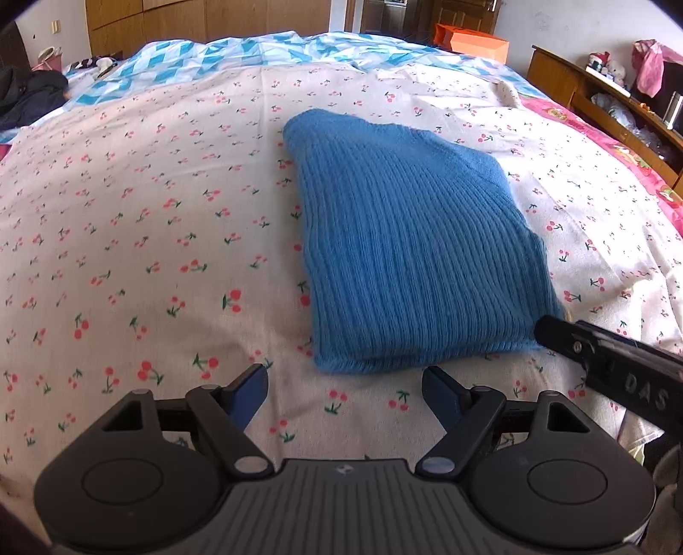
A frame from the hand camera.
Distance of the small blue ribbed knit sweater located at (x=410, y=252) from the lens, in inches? It's 6.6 in away.
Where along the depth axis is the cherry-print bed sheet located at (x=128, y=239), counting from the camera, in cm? Estimated at 20.4 cm.
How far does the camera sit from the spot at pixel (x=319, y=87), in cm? 38.8 cm, roughly.
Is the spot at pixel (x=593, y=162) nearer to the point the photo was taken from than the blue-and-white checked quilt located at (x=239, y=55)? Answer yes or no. yes
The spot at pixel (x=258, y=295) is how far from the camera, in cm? Estimated at 18.3 cm.
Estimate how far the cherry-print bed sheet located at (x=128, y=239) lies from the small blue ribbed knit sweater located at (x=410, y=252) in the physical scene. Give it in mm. approx 208 mm
